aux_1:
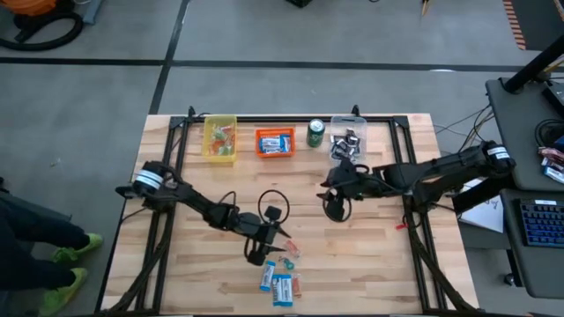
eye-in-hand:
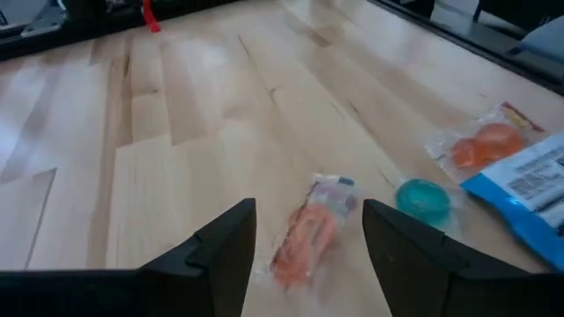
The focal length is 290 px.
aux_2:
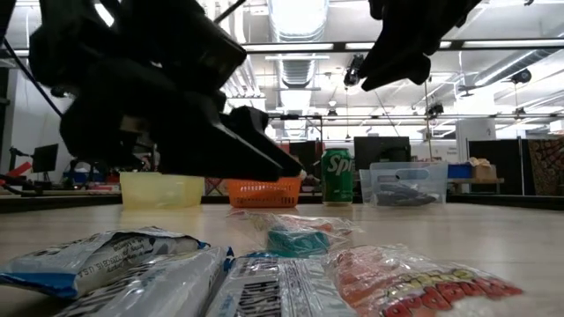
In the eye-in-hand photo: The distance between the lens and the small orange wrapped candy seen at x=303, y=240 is 150mm.
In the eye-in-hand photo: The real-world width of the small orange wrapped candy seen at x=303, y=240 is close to 27mm.
